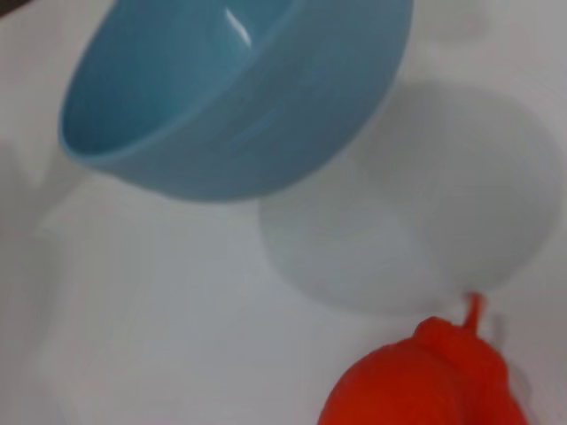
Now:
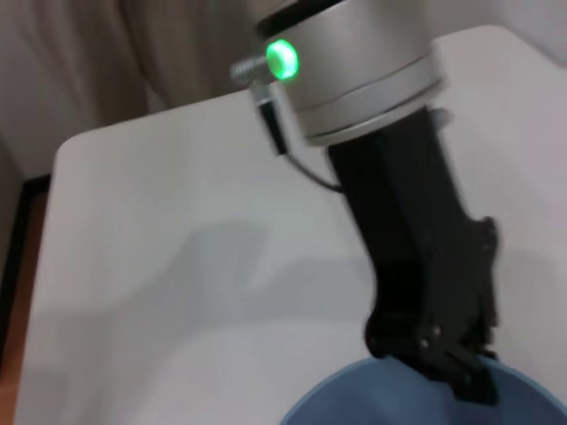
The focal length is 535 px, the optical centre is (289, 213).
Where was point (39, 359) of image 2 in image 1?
out of view
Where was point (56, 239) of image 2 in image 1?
out of view
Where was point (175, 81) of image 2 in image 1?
out of view
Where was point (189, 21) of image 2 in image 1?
out of view
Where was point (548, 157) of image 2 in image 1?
out of view
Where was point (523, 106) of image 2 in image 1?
out of view
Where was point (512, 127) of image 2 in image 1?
out of view
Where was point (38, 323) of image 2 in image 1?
out of view
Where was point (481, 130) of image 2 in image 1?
out of view
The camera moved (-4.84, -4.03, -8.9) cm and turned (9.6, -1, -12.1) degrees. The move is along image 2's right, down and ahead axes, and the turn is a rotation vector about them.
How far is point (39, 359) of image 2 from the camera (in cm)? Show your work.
Match in image 1: out of view, so can't triangulate
Depth ≈ 41.6 cm
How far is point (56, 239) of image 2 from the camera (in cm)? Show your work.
Match in image 1: out of view, so can't triangulate
Depth ≈ 51.6 cm
